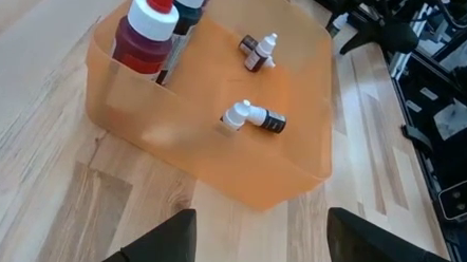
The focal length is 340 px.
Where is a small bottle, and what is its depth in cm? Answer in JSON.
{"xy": [260, 53], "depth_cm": 38.2}
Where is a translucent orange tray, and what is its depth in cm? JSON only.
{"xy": [263, 166], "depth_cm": 23.9}
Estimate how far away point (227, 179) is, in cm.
26.2
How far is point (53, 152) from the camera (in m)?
0.223
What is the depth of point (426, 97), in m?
0.799
